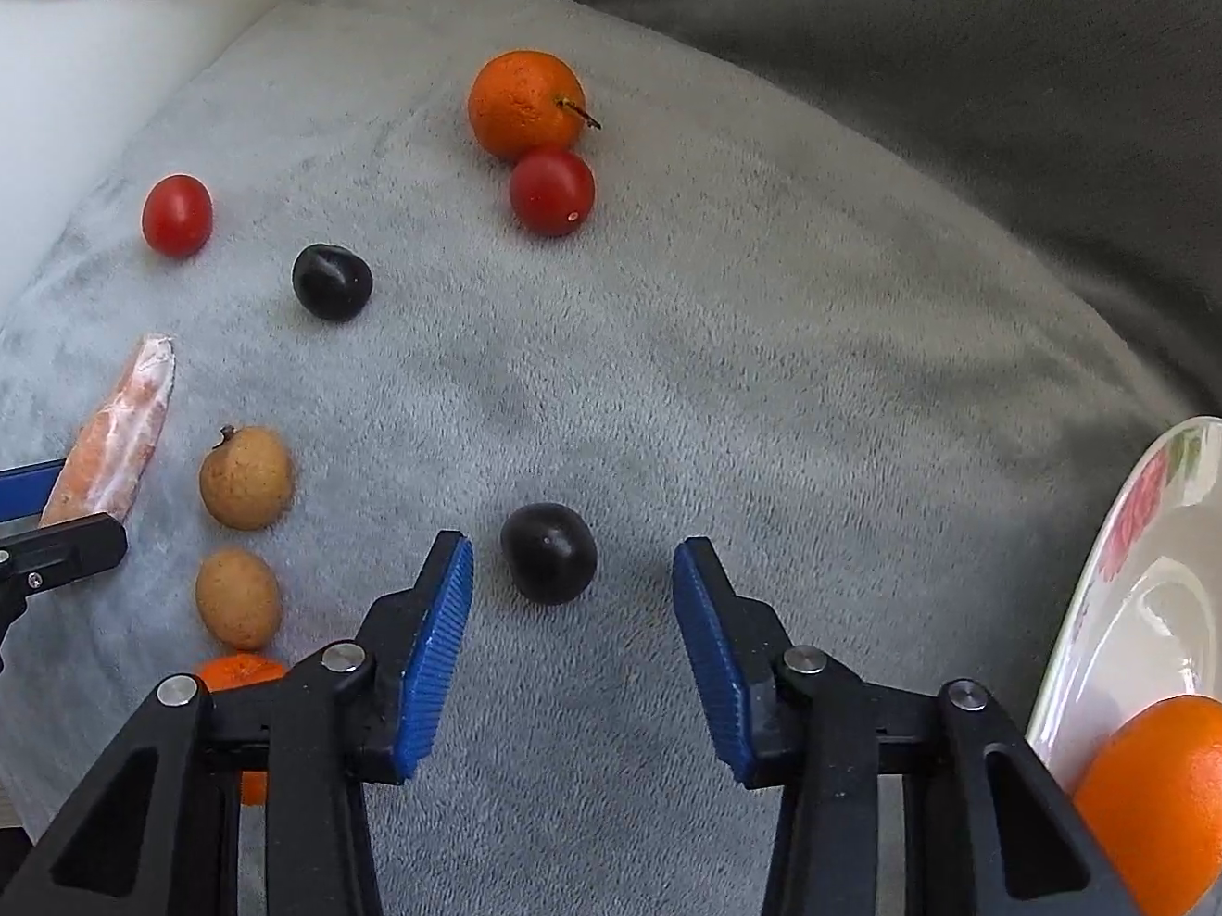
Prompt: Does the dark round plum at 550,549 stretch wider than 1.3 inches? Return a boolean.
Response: false

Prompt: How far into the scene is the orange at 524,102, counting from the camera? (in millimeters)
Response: Estimated at 147 millimeters.

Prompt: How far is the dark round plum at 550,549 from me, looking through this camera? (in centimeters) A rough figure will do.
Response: Roughly 12 centimeters from the viewpoint.

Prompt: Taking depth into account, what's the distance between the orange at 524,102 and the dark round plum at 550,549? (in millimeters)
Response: 121 millimeters or so.

